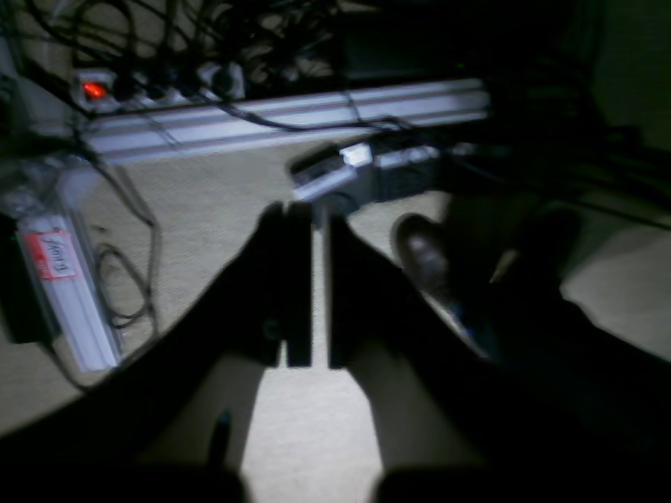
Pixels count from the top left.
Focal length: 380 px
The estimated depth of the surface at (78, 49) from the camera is 43.6 cm.
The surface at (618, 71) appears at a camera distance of 63.1 cm.
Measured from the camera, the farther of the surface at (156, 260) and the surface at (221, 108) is the surface at (156, 260).
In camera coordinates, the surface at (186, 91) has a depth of 47.8 cm.
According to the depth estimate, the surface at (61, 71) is 43.8 cm from the camera.
